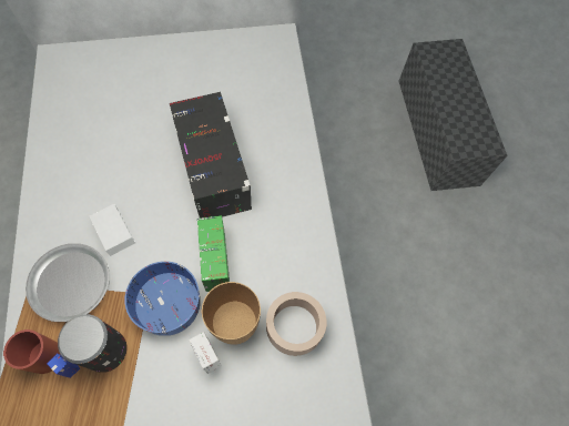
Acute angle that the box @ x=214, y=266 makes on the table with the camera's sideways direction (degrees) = 82
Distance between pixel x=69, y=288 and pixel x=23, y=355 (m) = 0.132
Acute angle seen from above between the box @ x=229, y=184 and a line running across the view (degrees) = 73
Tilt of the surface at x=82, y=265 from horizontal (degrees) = 0
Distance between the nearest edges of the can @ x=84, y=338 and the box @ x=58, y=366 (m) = 0.013
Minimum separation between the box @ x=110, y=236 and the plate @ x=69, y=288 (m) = 0.010
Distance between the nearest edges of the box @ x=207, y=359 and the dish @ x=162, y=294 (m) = 0.031
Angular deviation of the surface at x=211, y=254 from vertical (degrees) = 90
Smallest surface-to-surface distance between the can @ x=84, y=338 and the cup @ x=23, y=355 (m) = 0.036
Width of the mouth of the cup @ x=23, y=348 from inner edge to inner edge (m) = 0.054
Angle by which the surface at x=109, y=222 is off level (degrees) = 0
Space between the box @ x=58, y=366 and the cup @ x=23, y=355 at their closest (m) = 0.007
